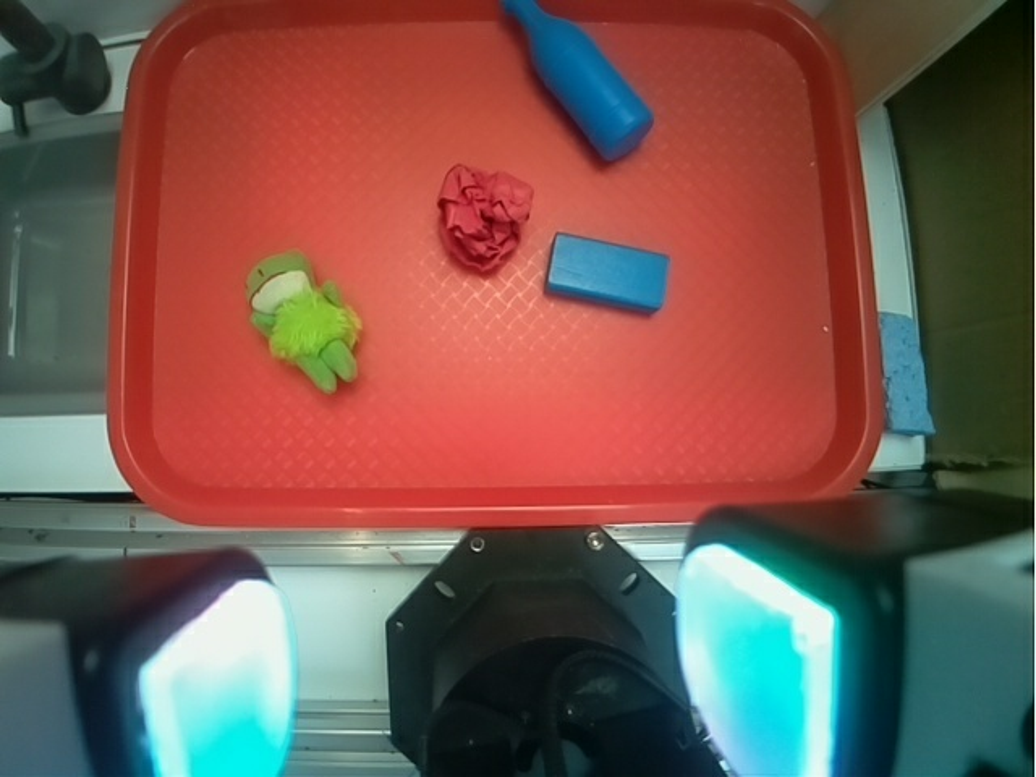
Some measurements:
**After a quarter turn clockwise, is the blue block at pixel (607,271) above or below the green animal?**
below

**After a horizontal flip of the picture, which one should I tell a viewer is the leftmost, the green animal or the blue block at pixel (607,271)?**
the blue block

**After applying np.flipud to the image, which would appear higher, the blue bottle-shaped toy or the green animal?**
the green animal

